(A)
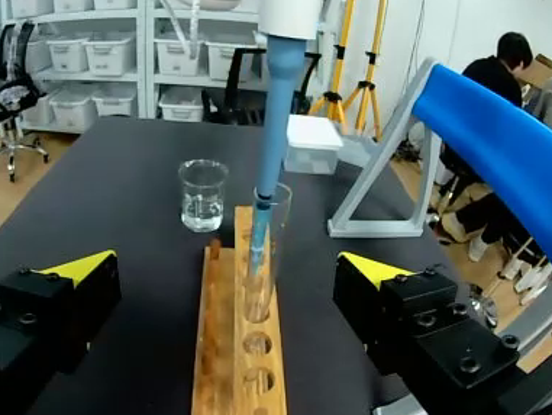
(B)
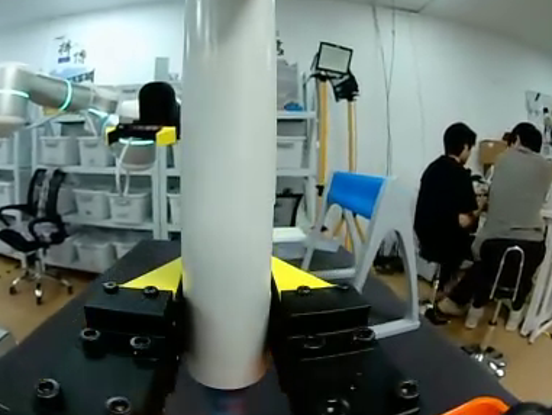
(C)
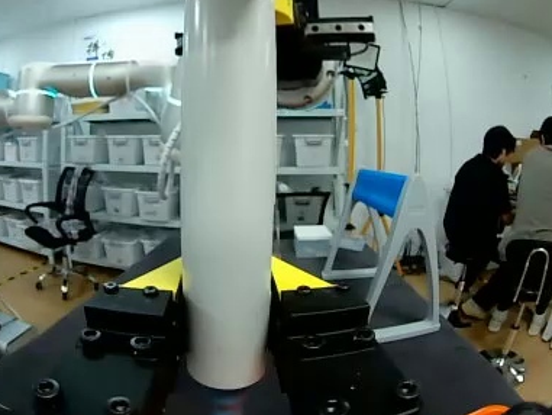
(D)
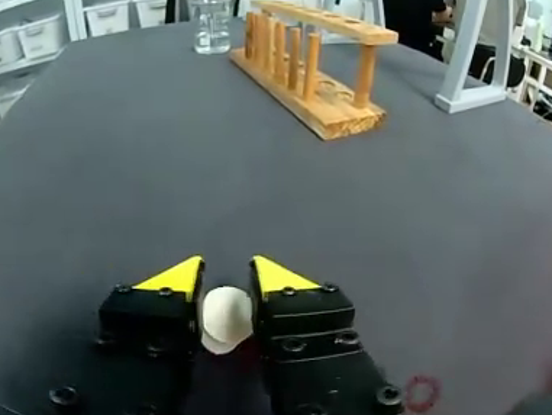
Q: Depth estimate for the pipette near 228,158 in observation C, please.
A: It's about 0.3 ft away.
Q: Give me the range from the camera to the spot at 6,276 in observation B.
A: It's roughly 5.9 ft from the lens.
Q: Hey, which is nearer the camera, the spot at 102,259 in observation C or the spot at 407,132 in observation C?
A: It looks like the spot at 102,259 in observation C is nearer.
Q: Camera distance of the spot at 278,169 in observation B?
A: 7.3 ft.
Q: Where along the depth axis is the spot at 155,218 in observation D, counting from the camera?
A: Depth: 0.5 ft.
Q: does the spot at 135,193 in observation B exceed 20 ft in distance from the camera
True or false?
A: false
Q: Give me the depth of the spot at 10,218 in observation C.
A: Close to 7.5 ft.
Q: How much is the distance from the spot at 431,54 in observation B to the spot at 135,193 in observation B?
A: About 10.6 ft apart.
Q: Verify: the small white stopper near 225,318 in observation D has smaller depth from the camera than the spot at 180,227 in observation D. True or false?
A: true
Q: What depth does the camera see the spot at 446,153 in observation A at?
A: Roughly 4.9 ft.
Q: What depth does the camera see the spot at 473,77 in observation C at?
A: Estimated at 8.4 ft.
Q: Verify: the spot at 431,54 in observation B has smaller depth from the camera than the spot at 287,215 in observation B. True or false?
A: false
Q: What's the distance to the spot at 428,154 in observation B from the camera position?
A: The camera is 9.4 ft from the spot at 428,154 in observation B.
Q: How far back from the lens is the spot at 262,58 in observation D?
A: Looks like 1.1 ft.
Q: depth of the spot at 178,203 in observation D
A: Looks like 0.6 ft.
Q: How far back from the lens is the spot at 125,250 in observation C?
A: I'd estimate 7.3 ft.
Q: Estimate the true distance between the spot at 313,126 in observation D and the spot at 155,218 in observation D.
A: My estimate is 0.5 ft.
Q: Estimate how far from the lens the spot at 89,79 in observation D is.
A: I'd say 1.1 ft.
